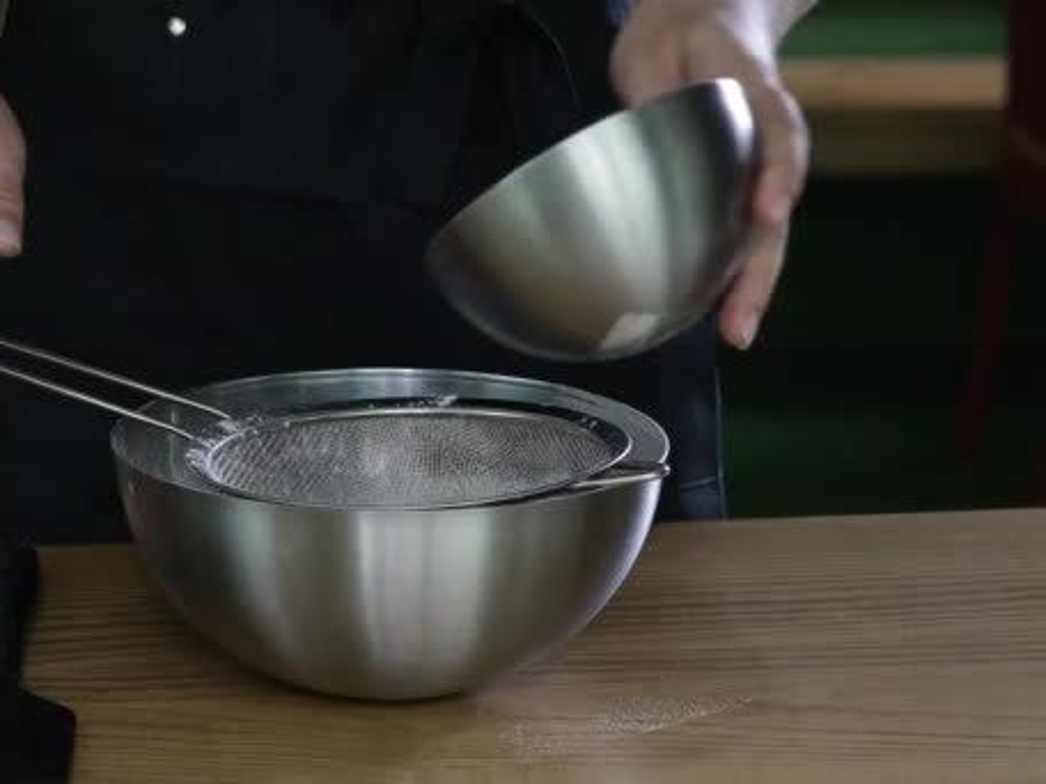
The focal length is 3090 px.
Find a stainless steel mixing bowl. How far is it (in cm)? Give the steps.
Position in the image: (384, 558)
Opposite edges: (136, 539), (631, 562)
Size in pixels = √((631 - 136)² + (562 - 539)²) = 496 px
Physical size ≈ 22.4 cm
Depth = focal length · physical size / size in pixels = 3090 · 22.4 / 496 = 139.5 cm
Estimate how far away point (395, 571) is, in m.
1.370
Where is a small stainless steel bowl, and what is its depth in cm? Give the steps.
Position in the image: (609, 230)
Opposite edges: (464, 317), (755, 140)
Size in pixels = √((755 - 464)² + (317 - 140)²) = 341 px
Physical size ≈ 15.4 cm
Depth = focal length · physical size / size in pixels = 3090 · 15.4 / 341 = 139.5 cm
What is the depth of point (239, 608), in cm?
140.9
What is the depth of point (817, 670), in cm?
149.0
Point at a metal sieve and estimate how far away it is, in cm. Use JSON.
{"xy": [368, 443], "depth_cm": 155.9}
